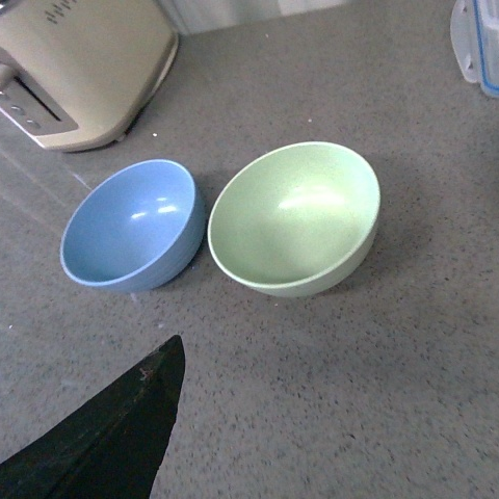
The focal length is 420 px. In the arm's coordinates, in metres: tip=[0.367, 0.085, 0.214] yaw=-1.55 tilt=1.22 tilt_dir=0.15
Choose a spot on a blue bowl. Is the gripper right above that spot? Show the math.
Blue bowl: at (133, 225)
Going straight down, the gripper lands at: (421, 481)
Gap right in the image ≈ -0.238 m
Gap up in the image ≈ 0.226 m
Image right, in the arm's axes = (cos(yaw), sin(yaw)) = (cos(-1.55), sin(-1.55)) = (0.021, -1.000)
Image up, in the arm's axes = (-sin(yaw), cos(yaw)) = (1.000, 0.021)
Move = gap right * image right + gap up * image up = -0.238 * (0.021, -1.000) + 0.226 * (1.000, 0.021) = (0.221, 0.243) m
Target = tip + move = (0.367, 0.085) + (0.221, 0.243) = (0.588, 0.328) m
Length of the move = sqrt(0.221^2 + 0.243^2) = 0.328 m
Lined up (within 0.02 m)? 0.328 >= 0.02, so no
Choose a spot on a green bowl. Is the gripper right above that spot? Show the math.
Green bowl: at (294, 218)
Going straight down, the gripper lands at: (421, 481)
Gap right in the image ≈ -0.075 m
Gap up in the image ≈ 0.200 m
Image right, in the arm's axes = (cos(yaw), sin(yaw)) = (cos(-1.55), sin(-1.55)) = (0.021, -1.000)
Image up, in the arm's axes = (-sin(yaw), cos(yaw)) = (1.000, 0.021)
Move = gap right * image right + gap up * image up = -0.075 * (0.021, -1.000) + 0.200 * (1.000, 0.021) = (0.198, 0.079) m
Target = tip + move = (0.367, 0.085) + (0.198, 0.079) = (0.565, 0.164) m
Length of the move = sqrt(0.198^2 + 0.079^2) = 0.213 m
Lined up (within 0.02 m)? 0.213 >= 0.02, so no
